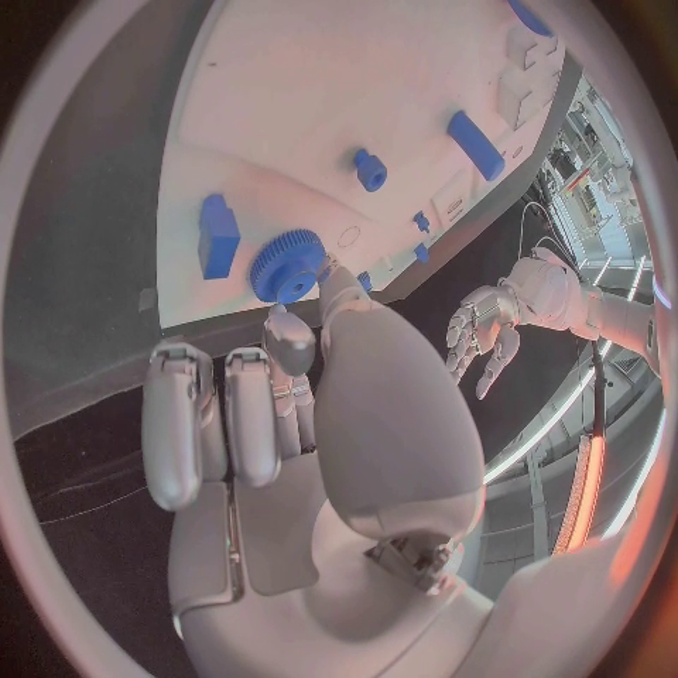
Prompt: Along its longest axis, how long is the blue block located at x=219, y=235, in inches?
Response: ~1.3 inches

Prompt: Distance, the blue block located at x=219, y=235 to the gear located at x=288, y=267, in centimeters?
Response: ~7.6 centimeters

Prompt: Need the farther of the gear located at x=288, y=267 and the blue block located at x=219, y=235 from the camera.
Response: the gear

